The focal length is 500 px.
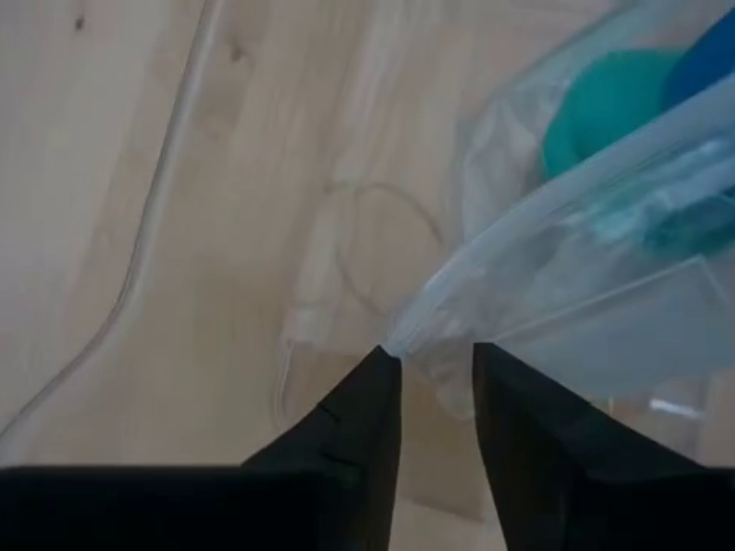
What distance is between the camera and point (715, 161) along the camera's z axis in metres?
0.119

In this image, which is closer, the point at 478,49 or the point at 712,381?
the point at 712,381

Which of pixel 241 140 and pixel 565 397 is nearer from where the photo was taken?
pixel 565 397

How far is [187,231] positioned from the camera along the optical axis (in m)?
0.193

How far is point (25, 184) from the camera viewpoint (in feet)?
0.674

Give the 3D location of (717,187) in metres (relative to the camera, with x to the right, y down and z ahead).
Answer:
(0.089, -0.022, 0.121)

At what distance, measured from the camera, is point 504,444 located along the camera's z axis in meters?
0.083

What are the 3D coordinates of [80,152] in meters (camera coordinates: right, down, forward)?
(-0.115, -0.050, 0.204)

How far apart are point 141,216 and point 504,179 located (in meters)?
0.139

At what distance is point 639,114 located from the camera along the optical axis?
0.138m

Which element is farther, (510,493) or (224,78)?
(224,78)

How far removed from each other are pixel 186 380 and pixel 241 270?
0.045 m

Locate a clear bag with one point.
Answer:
(619, 244)

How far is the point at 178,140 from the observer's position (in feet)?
0.650

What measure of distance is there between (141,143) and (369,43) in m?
0.098

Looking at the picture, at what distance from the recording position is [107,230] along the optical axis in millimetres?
198

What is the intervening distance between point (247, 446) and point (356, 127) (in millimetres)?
124

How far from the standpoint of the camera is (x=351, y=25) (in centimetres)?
19.4
